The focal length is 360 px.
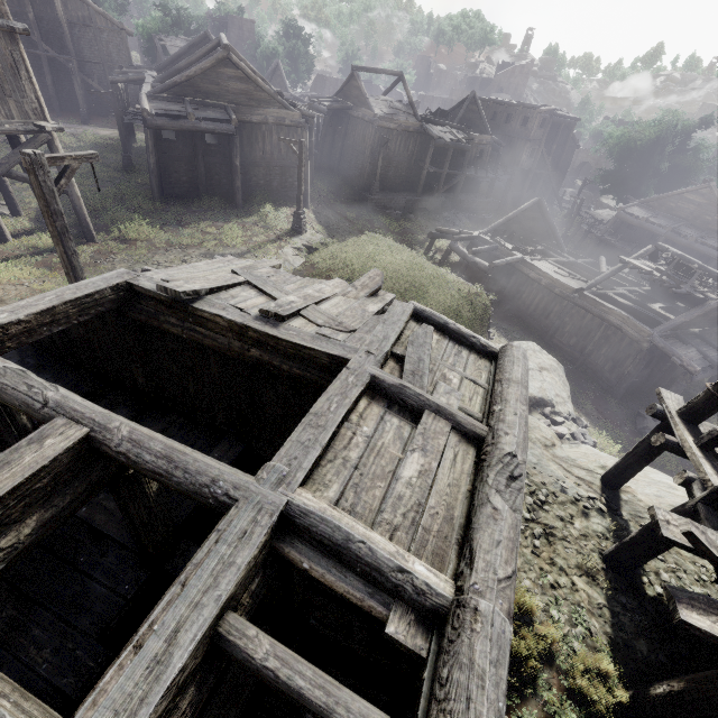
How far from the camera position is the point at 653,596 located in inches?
267

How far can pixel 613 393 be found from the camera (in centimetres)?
1959

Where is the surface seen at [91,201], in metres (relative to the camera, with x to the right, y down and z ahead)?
(-14.28, -8.41, 19.16)

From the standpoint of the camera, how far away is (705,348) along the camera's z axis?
62.1 ft

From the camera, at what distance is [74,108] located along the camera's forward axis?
38500mm

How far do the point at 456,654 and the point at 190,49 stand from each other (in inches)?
1624

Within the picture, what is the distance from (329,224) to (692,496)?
90.4 feet

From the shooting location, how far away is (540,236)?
100ft

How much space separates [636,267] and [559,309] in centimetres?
439

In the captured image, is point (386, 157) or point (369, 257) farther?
point (386, 157)

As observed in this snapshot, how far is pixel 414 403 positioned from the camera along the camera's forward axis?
4863mm

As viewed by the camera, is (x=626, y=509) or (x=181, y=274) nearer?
(x=181, y=274)

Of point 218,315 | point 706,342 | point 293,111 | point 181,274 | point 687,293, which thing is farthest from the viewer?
point 293,111

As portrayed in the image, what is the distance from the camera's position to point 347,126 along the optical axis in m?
34.2

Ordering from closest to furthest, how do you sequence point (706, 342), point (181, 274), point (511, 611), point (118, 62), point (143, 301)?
point (511, 611), point (143, 301), point (181, 274), point (706, 342), point (118, 62)

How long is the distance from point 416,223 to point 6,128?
90.0 feet

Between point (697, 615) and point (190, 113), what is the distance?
2606 cm

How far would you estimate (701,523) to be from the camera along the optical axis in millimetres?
5402

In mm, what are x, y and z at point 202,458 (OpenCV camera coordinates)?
(-1557, 988, 3572)

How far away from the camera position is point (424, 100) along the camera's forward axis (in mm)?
69562

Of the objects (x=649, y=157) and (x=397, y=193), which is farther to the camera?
(x=649, y=157)

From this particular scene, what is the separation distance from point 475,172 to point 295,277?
35532 mm

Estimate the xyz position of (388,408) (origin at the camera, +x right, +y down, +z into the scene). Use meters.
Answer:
(0.40, 0.67, 4.84)
